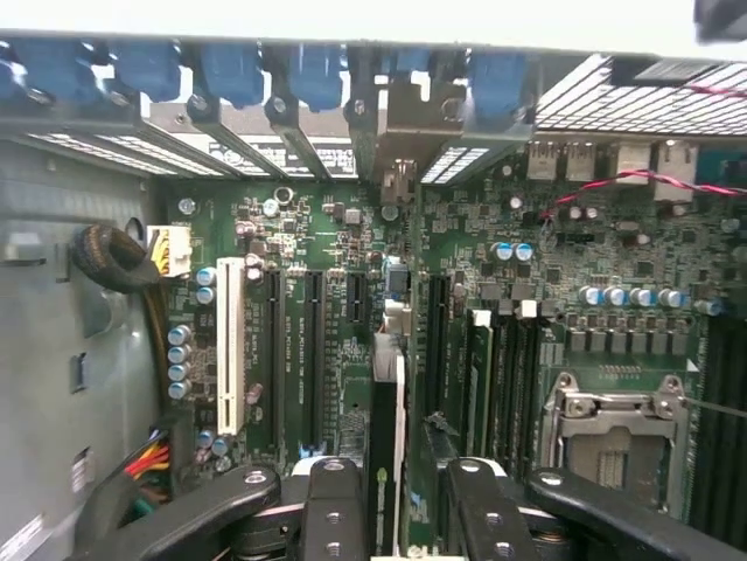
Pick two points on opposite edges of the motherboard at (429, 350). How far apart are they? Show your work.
Physical size ≈ 27.2 cm
Edge pixels: (170, 377), (706, 322)
Size in pixels = √((706 − 170)² + (377 − 322)²) = 539 px
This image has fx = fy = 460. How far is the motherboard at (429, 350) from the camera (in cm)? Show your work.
Distance = focal length × physical size / size in pixels = 460 × 27.2 / 539 = 23.2 cm
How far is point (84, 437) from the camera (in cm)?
17.9
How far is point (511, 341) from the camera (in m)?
0.227
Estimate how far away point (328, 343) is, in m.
0.233
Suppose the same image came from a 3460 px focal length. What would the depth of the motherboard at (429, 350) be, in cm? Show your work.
Distance = focal length × physical size / size in pixels = 3460 × 27.2 / 539 = 174.6 cm
